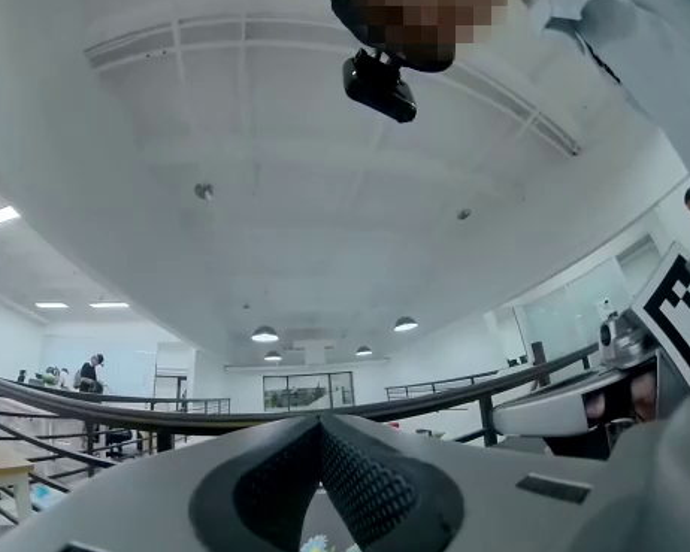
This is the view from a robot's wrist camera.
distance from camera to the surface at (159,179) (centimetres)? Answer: 220.7 cm.
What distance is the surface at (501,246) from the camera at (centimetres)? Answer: It's 420.7 cm away.
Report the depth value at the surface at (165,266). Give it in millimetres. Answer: Looks like 2572 mm.
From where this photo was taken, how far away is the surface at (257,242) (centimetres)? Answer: Close to 356.4 cm.
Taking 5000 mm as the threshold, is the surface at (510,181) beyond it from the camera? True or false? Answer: False.
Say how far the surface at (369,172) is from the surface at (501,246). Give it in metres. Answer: Just about 3.210 m.
